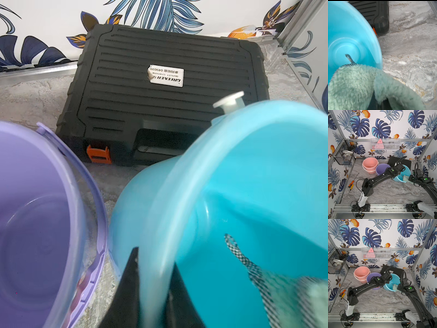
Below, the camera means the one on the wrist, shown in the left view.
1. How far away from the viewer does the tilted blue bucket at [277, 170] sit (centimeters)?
13.8 cm
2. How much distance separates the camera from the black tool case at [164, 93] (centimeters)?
31.3 cm
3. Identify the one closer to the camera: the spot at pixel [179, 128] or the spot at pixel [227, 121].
The spot at pixel [227, 121]
